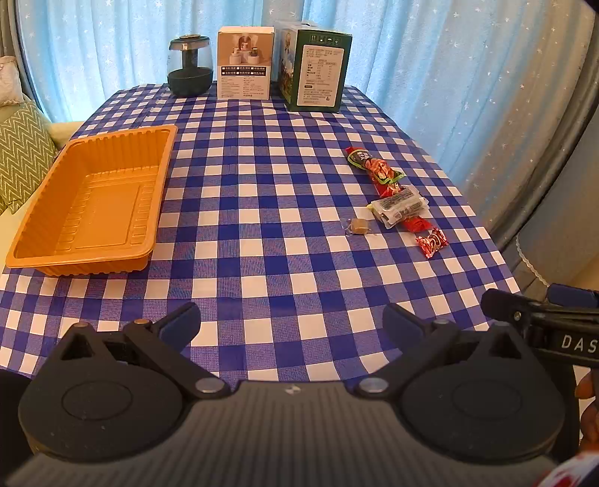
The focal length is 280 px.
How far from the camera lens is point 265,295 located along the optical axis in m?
0.307

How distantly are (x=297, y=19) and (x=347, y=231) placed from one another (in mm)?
719

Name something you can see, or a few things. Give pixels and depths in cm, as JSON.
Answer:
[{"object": "blue-and-white checked cloth", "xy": [262, 209], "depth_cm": 39.6}]

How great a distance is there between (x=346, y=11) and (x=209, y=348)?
3.083ft

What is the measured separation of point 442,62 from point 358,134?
1.855ft

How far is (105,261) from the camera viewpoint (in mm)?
236

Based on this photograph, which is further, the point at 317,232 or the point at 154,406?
the point at 317,232

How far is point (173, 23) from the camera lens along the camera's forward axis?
2.322 feet

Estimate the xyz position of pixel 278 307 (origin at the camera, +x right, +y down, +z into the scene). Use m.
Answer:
(-0.015, 0.077, 0.299)

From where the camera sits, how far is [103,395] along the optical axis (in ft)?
0.154

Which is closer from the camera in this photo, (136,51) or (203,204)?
(203,204)

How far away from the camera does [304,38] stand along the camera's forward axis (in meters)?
0.489

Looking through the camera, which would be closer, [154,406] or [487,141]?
[154,406]

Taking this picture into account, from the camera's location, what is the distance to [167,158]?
349 mm

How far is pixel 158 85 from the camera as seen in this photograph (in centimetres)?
71.6

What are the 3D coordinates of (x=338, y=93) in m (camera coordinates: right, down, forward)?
(0.115, -0.348, 0.611)

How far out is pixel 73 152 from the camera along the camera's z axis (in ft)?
1.188

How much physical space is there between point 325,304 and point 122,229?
0.290 m
